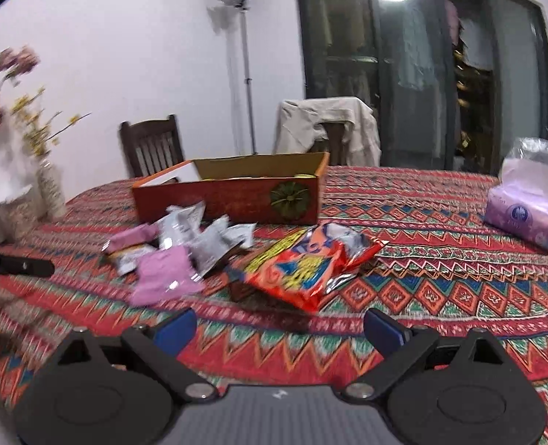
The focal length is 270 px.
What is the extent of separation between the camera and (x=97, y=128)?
0.844m

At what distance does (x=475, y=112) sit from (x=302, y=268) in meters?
3.384

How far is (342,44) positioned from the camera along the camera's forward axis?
1771 mm

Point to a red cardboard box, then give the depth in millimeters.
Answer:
[229, 201], 396 millimeters

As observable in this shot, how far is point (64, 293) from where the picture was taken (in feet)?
0.857

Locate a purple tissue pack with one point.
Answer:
[518,215]

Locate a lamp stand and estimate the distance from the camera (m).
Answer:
(246, 69), 1.743 m

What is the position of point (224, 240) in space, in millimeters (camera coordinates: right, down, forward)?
(-52, 19, 286)

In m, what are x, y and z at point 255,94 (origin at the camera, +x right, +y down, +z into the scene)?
(-0.138, -0.939, 1.836)

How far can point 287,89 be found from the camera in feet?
6.077

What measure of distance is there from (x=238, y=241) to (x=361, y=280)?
0.132m

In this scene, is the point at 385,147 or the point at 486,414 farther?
the point at 385,147

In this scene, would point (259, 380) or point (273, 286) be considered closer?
point (259, 380)

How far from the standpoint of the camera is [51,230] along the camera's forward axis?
49.4 cm

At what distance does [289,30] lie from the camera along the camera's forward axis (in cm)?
168.1

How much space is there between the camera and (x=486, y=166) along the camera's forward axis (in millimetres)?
2454

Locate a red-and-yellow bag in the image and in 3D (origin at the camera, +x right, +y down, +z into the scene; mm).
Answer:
(298,263), at (22, 37, 244)

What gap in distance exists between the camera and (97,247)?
14.95 inches

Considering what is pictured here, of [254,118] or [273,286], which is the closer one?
[273,286]

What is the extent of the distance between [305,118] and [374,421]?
55.19 inches

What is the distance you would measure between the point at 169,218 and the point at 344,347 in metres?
0.288

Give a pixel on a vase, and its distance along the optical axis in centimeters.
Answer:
[51,190], 55.8 centimeters
